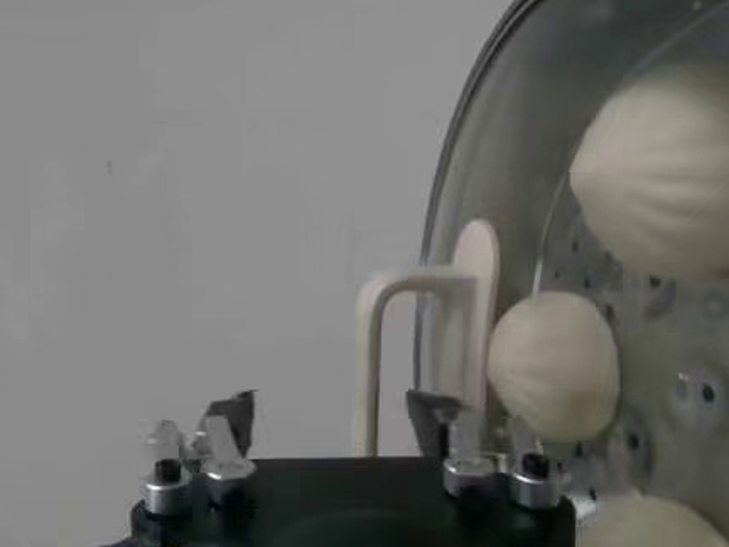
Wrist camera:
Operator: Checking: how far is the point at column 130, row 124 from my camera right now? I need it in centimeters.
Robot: Close to 47.5 centimeters.
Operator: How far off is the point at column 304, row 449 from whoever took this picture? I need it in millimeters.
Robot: It's roughly 522 millimeters from the lens.
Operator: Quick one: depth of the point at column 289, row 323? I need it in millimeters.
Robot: Looks like 511 millimeters.
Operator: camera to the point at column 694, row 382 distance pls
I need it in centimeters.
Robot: I'd estimate 23.1 centimeters.
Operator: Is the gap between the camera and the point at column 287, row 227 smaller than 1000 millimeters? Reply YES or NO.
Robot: YES
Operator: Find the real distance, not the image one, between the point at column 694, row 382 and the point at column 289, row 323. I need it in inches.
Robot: I'd say 13.5 inches.
